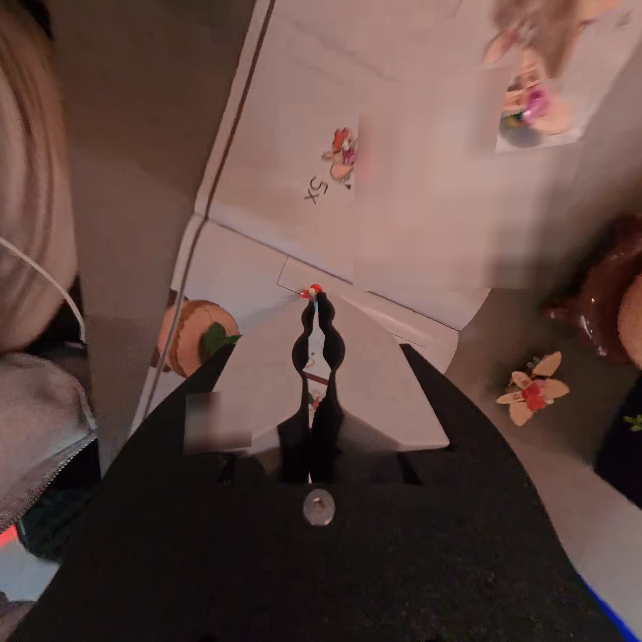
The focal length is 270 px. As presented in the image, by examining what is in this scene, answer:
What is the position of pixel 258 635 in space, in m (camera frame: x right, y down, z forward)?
(-0.008, 0.043, 0.036)

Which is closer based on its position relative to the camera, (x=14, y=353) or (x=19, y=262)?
(x=19, y=262)

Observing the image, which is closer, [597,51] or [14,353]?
[597,51]

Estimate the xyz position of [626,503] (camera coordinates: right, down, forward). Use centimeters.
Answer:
(26.3, 15.8, 23.3)

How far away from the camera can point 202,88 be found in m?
0.134

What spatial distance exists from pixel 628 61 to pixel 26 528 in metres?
0.551

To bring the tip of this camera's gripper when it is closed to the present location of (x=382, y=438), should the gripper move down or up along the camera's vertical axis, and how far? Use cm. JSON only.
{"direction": "down", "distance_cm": 3.9}

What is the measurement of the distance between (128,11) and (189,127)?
0.050 m

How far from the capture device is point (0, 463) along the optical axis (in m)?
0.142

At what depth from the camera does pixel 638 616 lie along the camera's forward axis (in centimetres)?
28.4

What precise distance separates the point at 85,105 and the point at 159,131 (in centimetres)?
3.6

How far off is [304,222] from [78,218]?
0.123 meters

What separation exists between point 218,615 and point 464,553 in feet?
0.126

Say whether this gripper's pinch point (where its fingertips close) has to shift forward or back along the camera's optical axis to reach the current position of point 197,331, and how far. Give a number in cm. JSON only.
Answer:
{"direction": "forward", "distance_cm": 2.6}

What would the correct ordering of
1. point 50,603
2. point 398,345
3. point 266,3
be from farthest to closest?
1. point 266,3
2. point 398,345
3. point 50,603

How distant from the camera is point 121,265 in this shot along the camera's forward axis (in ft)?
0.511

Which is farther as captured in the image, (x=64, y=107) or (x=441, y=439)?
(x=64, y=107)

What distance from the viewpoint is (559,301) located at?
0.163m

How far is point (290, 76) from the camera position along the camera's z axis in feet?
0.439

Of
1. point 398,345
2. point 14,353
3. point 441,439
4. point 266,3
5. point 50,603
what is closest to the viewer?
point 50,603

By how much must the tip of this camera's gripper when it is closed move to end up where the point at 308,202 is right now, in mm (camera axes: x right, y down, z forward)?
(-6, -56, 7)

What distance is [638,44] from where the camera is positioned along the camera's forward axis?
137mm

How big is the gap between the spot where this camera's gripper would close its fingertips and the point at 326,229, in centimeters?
4.4

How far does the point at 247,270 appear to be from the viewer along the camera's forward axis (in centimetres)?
15.9

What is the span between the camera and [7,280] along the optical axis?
15.7 centimetres

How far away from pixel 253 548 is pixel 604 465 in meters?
0.288

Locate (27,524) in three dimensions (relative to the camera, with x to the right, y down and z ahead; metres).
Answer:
(-0.271, 0.188, 0.249)
